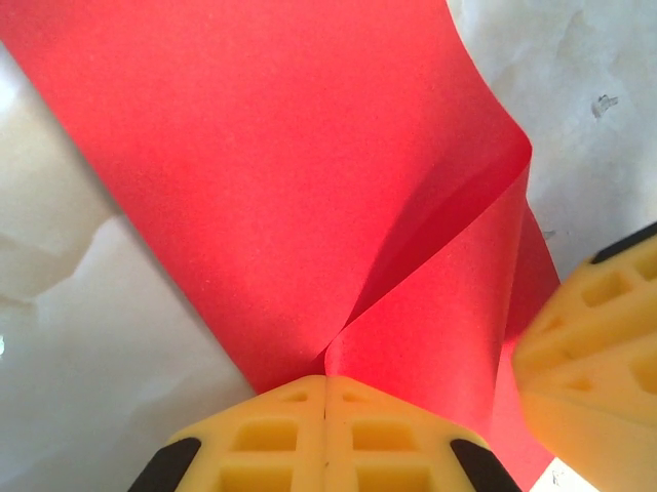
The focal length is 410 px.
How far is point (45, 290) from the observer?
0.236 ft

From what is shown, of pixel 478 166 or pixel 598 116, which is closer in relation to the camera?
pixel 478 166

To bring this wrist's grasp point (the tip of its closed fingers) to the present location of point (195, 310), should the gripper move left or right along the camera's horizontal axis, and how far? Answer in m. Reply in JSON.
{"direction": "left", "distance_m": 0.027}

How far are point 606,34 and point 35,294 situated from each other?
0.586ft

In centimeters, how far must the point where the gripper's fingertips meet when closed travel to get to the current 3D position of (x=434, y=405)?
3.3

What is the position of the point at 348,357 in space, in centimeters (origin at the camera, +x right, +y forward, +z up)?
(0.6, 9.6, -2.6)

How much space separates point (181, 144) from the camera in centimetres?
7.8

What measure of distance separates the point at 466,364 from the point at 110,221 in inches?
3.74

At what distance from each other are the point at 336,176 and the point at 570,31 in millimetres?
98

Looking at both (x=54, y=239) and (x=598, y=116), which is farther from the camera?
(x=598, y=116)

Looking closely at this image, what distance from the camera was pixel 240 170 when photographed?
3.30 inches

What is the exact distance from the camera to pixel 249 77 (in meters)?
0.083

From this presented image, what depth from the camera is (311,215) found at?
0.091 meters

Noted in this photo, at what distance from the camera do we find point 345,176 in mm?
94

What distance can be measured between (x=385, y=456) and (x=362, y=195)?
5.7 centimetres

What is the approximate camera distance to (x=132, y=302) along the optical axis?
7.8 centimetres

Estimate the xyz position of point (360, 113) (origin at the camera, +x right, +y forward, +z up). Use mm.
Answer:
(9, 95, 32)

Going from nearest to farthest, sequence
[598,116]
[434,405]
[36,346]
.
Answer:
[36,346]
[434,405]
[598,116]

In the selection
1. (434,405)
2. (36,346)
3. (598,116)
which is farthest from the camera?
(598,116)

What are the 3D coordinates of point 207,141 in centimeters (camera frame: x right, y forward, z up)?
(-2.3, 8.1, 2.2)

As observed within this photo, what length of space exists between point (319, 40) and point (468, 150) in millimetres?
49

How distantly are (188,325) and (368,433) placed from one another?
4.1 centimetres

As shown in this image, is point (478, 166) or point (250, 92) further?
point (478, 166)

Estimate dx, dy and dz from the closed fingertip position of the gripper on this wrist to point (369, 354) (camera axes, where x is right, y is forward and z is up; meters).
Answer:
(0.011, 0.004, 0.009)

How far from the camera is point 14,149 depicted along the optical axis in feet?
0.226

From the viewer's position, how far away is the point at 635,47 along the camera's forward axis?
14.2 centimetres

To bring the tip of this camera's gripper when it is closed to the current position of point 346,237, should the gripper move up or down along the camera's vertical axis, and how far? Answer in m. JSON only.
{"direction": "up", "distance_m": 0.037}
